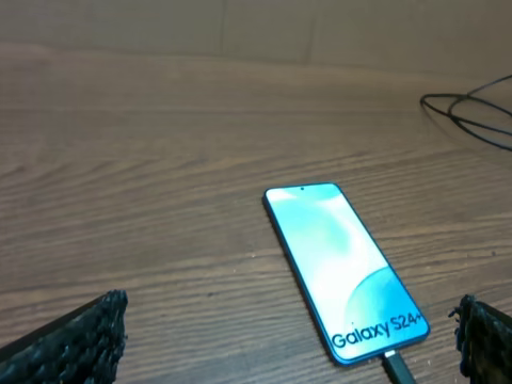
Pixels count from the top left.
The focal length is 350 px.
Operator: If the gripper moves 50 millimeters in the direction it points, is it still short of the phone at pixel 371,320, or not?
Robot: Yes
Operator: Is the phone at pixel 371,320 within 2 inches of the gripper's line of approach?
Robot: No
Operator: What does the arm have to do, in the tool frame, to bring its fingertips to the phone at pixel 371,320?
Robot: 50 millimeters right, 103 millimeters down and 97 millimeters forward
